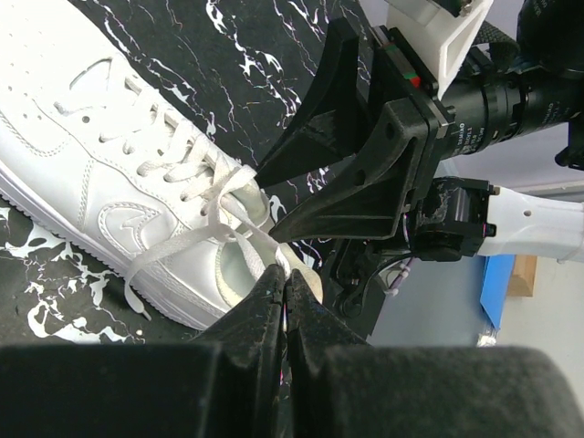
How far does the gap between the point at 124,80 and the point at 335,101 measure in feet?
0.396

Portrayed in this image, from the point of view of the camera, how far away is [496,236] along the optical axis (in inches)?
15.41

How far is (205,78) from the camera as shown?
34.9 centimetres

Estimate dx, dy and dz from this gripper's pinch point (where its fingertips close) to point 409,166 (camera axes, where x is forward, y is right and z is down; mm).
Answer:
(52, 63, -46)

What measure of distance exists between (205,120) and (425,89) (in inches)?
8.41

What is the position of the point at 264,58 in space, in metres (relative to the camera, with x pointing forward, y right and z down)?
(0.404, -0.029, -0.164)

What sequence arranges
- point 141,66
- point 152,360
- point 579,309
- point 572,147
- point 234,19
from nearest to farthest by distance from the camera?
point 152,360, point 572,147, point 141,66, point 234,19, point 579,309

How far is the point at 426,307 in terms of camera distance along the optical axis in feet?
2.078

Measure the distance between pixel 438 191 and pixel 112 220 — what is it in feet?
1.076

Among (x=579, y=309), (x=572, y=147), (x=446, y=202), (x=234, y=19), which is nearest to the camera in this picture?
(x=572, y=147)

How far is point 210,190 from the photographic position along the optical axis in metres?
0.221

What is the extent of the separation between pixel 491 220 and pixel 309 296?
1.134ft

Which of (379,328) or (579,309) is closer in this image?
(379,328)

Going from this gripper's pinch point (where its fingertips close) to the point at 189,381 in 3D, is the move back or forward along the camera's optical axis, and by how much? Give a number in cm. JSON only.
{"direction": "back", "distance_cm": 11.8}

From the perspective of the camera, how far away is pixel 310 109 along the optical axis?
9.50 inches

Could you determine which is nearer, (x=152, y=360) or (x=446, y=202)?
(x=152, y=360)

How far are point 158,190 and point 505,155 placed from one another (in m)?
0.664

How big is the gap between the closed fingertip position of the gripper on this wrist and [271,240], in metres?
0.105

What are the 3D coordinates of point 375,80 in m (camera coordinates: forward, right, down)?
(0.219, 0.046, -0.077)

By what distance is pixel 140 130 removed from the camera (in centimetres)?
21.6

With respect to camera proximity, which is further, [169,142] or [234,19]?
[234,19]

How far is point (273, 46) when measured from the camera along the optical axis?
41.4 cm

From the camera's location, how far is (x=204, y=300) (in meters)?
0.243

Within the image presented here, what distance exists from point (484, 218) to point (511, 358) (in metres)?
0.407

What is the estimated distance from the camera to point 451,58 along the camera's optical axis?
17.7 centimetres

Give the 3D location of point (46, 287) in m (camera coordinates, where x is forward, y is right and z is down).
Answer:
(0.247, -0.156, 0.044)

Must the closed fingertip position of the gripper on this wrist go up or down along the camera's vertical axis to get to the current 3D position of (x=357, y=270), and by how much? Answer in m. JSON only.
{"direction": "down", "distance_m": 0.044}
